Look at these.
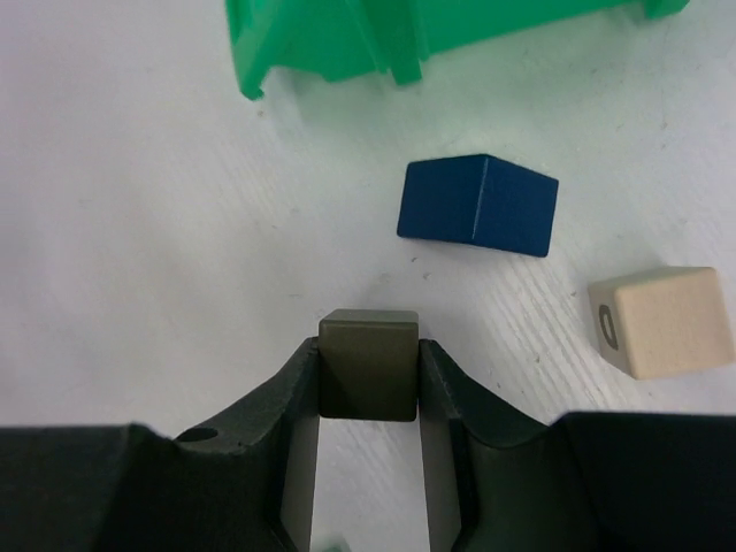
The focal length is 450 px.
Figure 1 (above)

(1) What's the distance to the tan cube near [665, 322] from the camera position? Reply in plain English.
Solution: Depth: 13.8 centimeters.
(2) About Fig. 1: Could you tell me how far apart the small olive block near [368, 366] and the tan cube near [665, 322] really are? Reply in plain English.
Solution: 9.2 centimeters
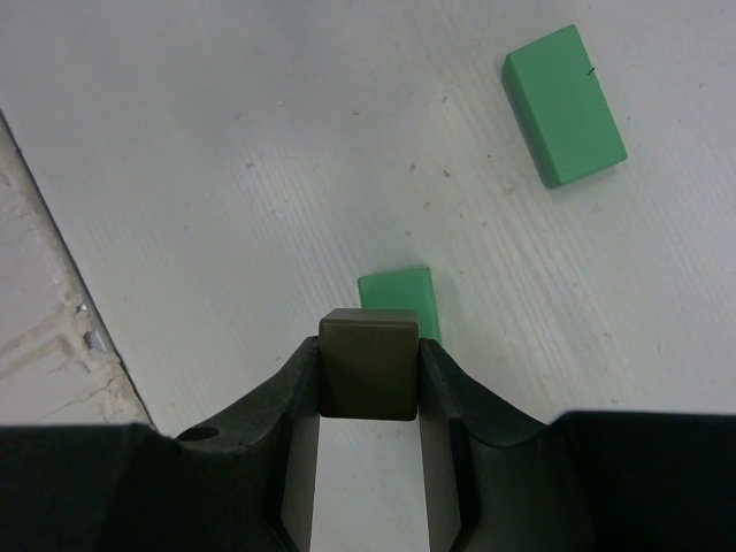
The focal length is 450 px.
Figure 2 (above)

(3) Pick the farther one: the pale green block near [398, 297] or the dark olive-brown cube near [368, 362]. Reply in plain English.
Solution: The pale green block lies farther out.
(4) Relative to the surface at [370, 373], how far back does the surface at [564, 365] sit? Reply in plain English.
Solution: Around 6.7 centimeters deeper.
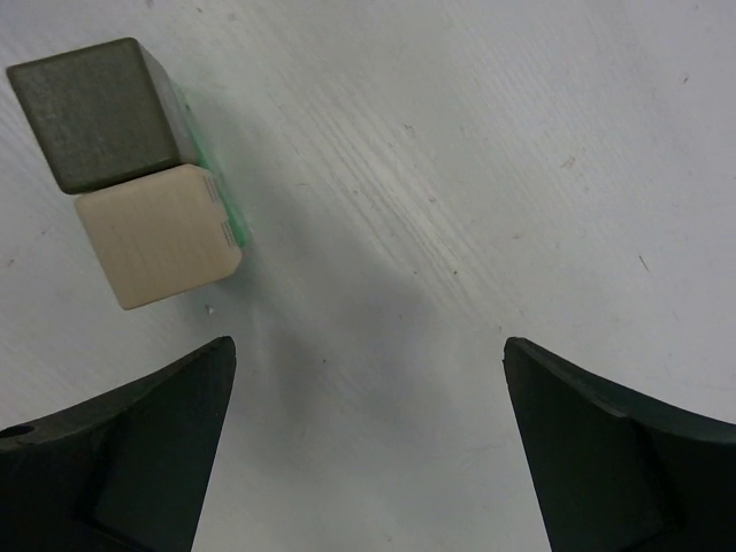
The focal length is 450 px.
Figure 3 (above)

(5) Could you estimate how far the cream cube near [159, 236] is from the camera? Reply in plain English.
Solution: Looks like 11.0 centimeters.
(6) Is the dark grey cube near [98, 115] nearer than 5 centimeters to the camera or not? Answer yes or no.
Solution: no
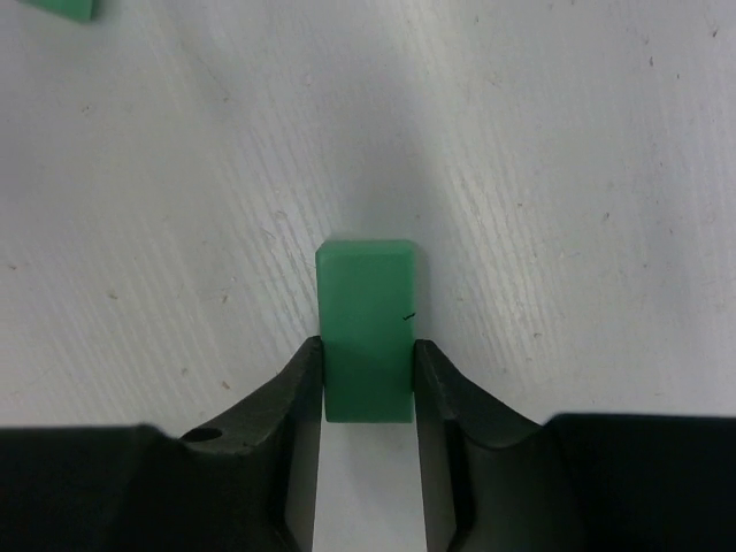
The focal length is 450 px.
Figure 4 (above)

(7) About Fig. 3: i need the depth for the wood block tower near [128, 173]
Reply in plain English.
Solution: It's 10.6 centimeters away.
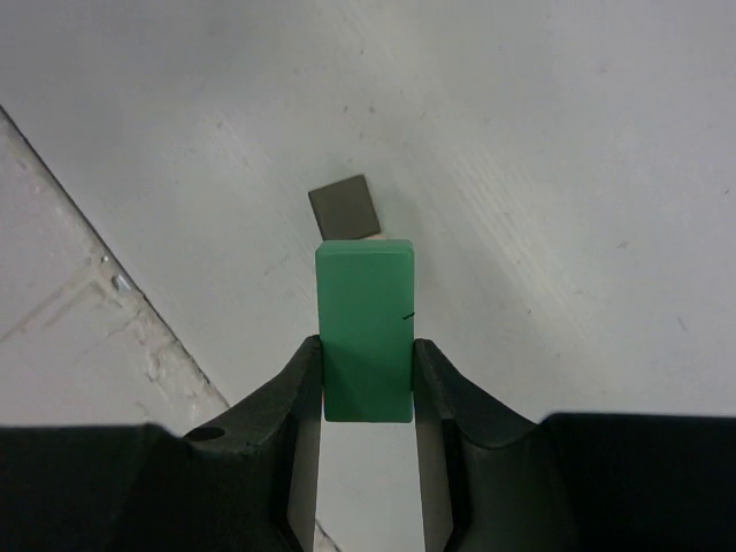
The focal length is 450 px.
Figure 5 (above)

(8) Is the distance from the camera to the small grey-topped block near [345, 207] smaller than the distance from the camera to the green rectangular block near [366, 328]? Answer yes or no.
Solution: no
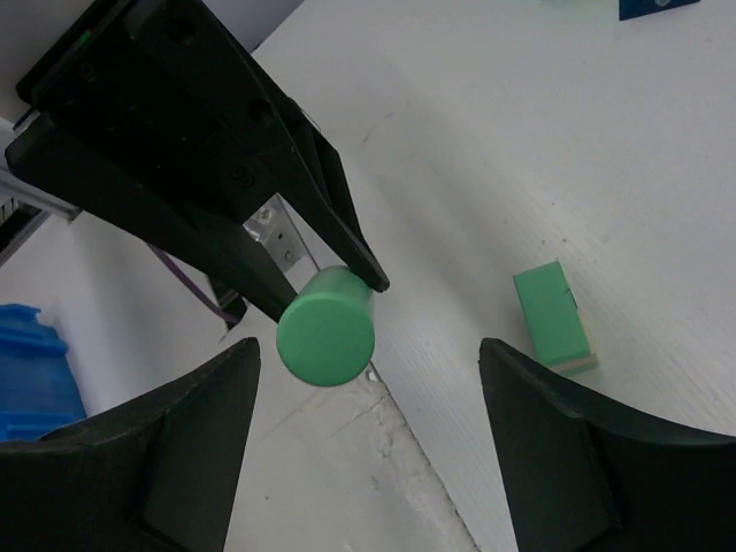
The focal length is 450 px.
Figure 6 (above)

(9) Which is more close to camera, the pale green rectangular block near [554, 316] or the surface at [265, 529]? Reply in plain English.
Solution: I'd say the pale green rectangular block near [554, 316].
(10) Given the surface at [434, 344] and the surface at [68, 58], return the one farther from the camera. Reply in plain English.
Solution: The surface at [434, 344] is the more distant one.
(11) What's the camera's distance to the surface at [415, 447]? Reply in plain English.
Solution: About 35.1 centimeters.
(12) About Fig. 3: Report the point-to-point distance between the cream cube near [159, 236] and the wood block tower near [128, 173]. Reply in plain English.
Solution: Roughly 1.6 centimeters.
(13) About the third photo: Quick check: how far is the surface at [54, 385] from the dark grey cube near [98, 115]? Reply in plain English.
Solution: ~11.5 centimeters
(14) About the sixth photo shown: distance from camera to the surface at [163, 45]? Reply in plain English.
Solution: 13.5 centimeters, roughly.
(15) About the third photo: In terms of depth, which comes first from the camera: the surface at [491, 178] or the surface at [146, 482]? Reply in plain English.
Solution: The surface at [146, 482].
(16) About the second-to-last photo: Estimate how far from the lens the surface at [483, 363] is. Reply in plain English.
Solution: About 28.5 centimeters from the camera.
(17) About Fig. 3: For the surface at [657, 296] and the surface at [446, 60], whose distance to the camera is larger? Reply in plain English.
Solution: That's the surface at [657, 296].
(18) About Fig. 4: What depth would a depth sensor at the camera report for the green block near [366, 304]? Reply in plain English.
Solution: 13.7 centimeters, roughly.
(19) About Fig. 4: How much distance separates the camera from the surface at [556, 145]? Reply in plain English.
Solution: Approximately 13.9 centimeters.
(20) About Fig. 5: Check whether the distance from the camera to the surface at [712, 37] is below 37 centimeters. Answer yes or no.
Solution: yes
